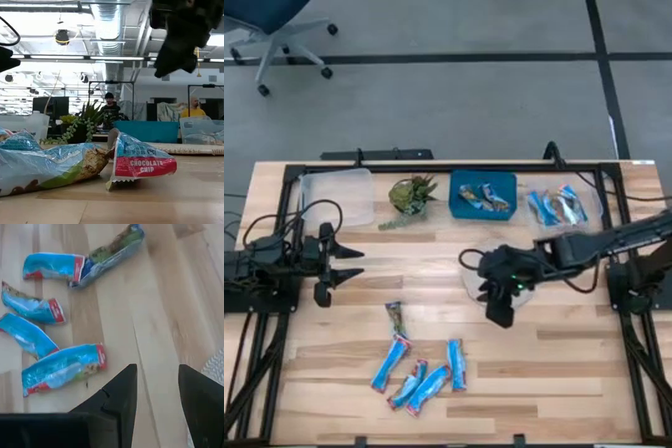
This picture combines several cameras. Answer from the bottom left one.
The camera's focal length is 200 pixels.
### What about the loose bars at column 117, row 256, within 14 centimeters of the jaw tips? Reply YES or NO.
NO

